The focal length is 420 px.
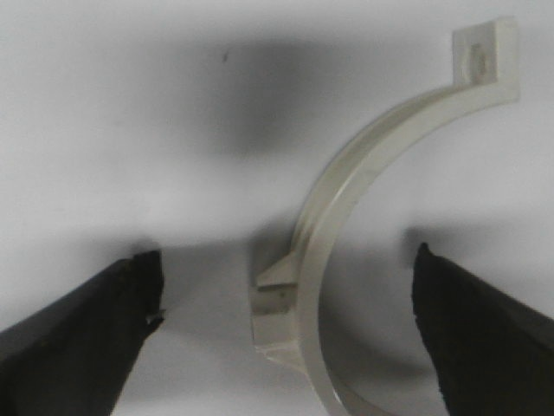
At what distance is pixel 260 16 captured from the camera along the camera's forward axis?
115mm

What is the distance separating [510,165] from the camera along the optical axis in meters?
0.135

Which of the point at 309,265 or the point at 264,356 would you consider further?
the point at 264,356

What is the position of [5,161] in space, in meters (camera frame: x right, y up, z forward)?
(-0.072, 0.007, 0.112)

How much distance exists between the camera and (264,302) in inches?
4.56

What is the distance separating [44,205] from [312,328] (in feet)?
0.262

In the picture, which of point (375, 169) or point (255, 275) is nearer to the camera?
point (375, 169)

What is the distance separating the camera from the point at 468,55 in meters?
0.119

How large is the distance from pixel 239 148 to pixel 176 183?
0.80 inches

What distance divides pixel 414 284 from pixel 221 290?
0.056 metres

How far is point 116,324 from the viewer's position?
9.5 cm

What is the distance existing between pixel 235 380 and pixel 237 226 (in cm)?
5.0

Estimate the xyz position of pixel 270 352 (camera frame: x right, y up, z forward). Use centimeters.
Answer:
(-0.2, -4.6, 12.1)

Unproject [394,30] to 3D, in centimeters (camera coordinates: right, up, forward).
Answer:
(3.3, 4.5, 12.1)

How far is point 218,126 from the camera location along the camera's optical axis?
0.391ft

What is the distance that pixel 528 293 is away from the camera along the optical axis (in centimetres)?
14.5

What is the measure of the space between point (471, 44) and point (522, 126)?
0.034 m

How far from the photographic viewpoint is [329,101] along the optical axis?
12.2cm

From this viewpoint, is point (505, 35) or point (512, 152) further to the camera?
point (512, 152)

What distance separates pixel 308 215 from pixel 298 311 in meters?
0.026

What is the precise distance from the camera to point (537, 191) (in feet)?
0.454
